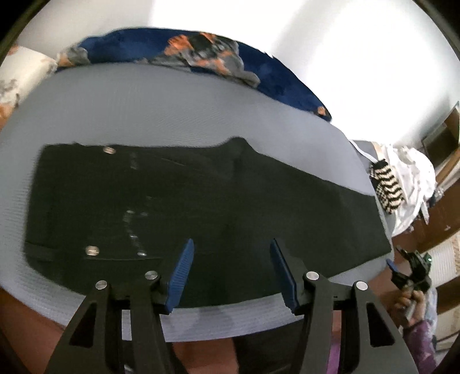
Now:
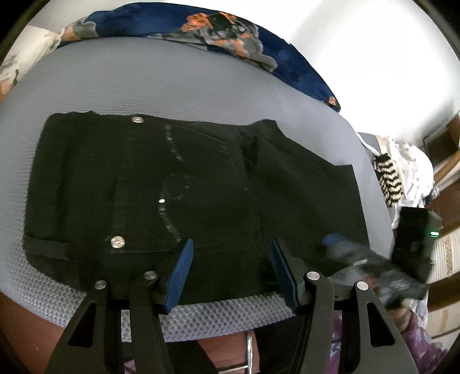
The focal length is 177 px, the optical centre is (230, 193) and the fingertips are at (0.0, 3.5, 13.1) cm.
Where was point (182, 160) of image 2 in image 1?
[146, 183]
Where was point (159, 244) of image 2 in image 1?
[126, 255]
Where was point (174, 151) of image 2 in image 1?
[139, 176]
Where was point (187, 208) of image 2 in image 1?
[151, 224]
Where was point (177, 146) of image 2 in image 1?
[142, 171]
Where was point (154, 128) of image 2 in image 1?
[122, 157]
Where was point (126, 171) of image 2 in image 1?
[100, 194]
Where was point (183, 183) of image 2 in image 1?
[147, 203]
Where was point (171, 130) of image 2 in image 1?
[137, 158]
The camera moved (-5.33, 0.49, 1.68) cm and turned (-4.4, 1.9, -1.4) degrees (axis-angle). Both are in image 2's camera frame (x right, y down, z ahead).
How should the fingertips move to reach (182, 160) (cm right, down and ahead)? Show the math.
Same point in image 1: (146, 183)
Lens distortion: too large to triangulate
Depth by eye ≈ 16.3 cm
Right of the camera ≈ -4.6 cm
Down from the camera ≈ -3.2 cm
Offset = (right, down, depth) - fingertips = (-4.6, -3.2, 16.3) - (0.0, 3.5, 13.1) = (-4.6, -6.7, 3.2) cm
Would closing now pinch that exact spot? no
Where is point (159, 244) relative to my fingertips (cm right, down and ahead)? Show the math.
Same point in image 1: (126, 255)
Lens distortion: too large to triangulate
Depth by eye ≈ 13.3 cm
Right of the camera ≈ -5.9 cm
Down from the camera ≈ 4.2 cm
Offset = (right, down, depth) - fingertips = (-5.9, 4.2, 13.3) - (0.0, 3.5, 13.1) = (-5.9, 0.7, 0.2) cm
Would closing now pinch that exact spot? no
